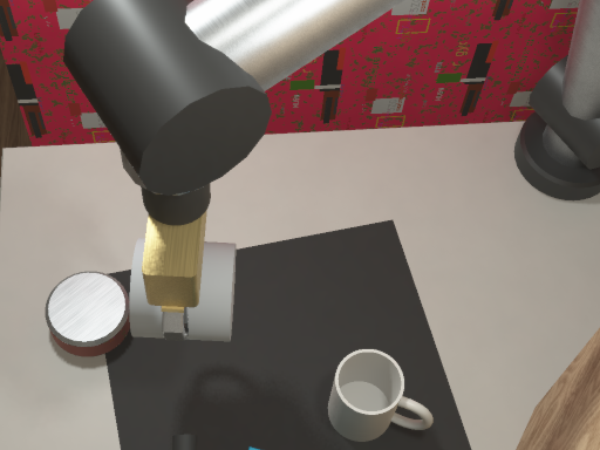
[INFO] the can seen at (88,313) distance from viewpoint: 962 mm
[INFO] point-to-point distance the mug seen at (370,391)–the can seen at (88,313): 297 mm
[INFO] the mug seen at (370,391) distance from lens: 971 mm
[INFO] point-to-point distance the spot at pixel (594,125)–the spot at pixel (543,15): 284 mm
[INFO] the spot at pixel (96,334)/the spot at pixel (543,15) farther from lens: the spot at pixel (543,15)
